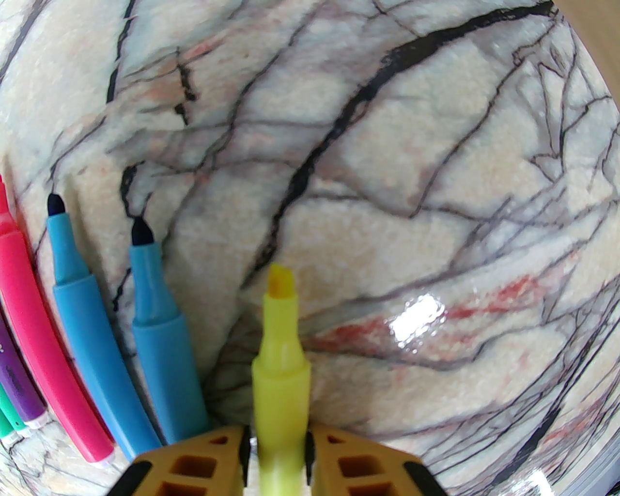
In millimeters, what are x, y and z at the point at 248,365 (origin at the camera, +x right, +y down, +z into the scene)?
(-9, 32, 88)

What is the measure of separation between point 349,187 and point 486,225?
3.9 cm

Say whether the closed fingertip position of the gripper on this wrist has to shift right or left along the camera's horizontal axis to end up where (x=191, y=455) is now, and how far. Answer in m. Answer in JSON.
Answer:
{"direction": "left", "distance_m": 0.024}

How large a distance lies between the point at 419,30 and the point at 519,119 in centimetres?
3.7

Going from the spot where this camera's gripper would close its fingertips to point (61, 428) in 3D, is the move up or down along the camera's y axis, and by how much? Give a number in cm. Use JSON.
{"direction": "down", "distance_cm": 3.6}

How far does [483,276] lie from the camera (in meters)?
0.076

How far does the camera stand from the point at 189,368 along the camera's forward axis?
8.1 centimetres

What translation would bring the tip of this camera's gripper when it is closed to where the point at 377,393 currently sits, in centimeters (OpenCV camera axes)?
(2.7, -0.7, -0.3)

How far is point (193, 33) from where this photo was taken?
7.0 centimetres

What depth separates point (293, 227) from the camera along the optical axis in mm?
79

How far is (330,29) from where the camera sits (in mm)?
67

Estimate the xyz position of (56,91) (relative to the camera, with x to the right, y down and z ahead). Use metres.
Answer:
(-0.074, -0.053, 0.077)

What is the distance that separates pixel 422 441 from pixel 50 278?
0.141 m

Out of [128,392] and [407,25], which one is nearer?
[407,25]

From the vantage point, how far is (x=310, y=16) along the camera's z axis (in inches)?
2.62

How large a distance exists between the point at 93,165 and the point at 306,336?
0.255 ft

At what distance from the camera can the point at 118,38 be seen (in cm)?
7.2

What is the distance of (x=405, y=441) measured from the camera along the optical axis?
0.295 ft

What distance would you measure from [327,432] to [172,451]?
0.041 m

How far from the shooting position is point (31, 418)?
95mm

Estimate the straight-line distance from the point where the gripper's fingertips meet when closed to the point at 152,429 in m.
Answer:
0.048

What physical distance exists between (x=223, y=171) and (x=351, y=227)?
3.4 centimetres

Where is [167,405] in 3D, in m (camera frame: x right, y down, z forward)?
(-0.031, 0.043, 0.080)
